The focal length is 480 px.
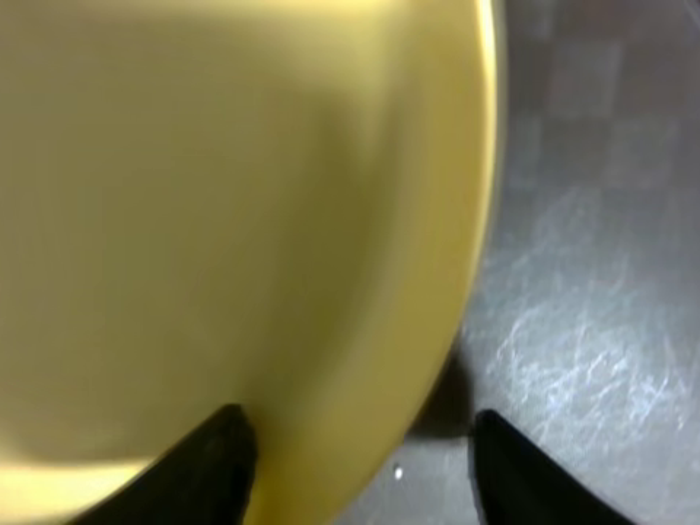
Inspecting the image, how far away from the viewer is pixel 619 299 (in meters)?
0.091

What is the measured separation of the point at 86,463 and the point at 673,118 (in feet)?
0.432

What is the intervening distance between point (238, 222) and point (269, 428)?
4.0cm

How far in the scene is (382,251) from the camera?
0.082 m

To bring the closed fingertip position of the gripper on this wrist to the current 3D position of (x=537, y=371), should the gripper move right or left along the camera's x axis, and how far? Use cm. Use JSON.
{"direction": "right", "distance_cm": 3.7}

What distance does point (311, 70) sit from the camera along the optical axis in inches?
3.01

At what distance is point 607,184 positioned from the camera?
85 mm

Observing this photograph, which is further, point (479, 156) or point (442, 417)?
point (442, 417)

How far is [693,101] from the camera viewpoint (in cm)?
8.0

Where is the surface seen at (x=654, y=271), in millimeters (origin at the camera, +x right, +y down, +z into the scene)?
(59, 2, 89)

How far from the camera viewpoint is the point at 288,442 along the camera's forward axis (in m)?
0.090

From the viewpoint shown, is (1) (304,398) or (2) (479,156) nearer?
(2) (479,156)

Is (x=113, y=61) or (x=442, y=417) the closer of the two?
(x=113, y=61)

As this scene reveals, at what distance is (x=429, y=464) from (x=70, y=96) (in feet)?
0.323

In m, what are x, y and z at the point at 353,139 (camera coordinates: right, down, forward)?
(0.001, -0.020, 0.079)

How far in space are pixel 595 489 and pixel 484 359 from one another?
4.3cm

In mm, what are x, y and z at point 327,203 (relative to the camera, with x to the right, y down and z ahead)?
(-4, -10, 83)

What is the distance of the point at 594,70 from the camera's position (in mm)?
79

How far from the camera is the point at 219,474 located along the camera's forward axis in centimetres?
7.8

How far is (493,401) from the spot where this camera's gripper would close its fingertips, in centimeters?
2.9

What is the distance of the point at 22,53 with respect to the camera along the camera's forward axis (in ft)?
0.260

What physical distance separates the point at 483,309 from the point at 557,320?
1.5 cm

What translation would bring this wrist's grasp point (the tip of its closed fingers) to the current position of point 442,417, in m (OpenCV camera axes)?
(0.018, -0.001, 0.003)

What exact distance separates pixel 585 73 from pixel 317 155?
48 millimetres
